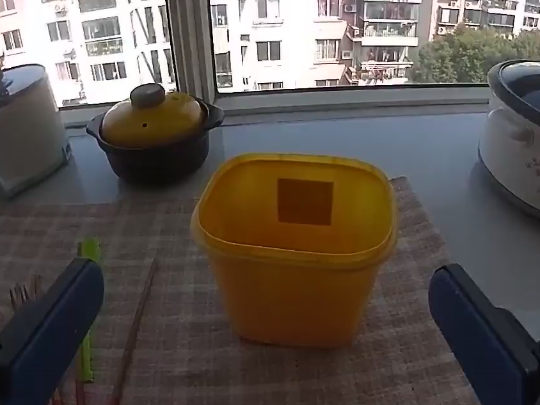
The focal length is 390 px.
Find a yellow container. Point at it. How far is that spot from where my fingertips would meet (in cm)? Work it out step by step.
Where the fingertips would meet: pixel (266, 256), depth ≈ 12.9 cm
Yellow container: pixel (296, 234), depth ≈ 37.0 cm
Forward = object depth - fingertip depth = 37.0 - 12.9 = 24.1 cm
Right of the fingertips ≈ 3.1 cm
Down from the fingertips ≈ 4.7 cm
Distance = √(forward² + right² + down²) = √(24.1² + 3.1² + 4.7²) = 24.7 cm
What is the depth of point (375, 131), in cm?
64.4
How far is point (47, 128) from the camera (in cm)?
54.1
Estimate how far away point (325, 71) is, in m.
0.714
